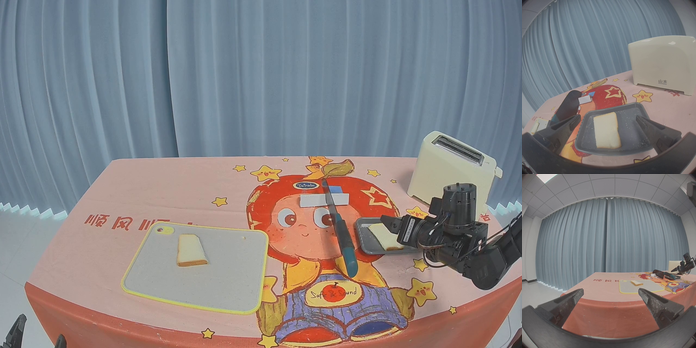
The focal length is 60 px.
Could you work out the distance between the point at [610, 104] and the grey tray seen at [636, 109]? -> ~8.1 cm
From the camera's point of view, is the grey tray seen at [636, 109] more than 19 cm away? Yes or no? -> no
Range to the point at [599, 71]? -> ~90.9 cm
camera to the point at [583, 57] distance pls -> ~79.3 cm
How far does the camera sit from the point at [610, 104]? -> ~18.4 cm
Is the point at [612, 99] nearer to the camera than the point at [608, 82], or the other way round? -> the point at [612, 99]
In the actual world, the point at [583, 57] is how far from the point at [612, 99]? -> ~86.0 cm
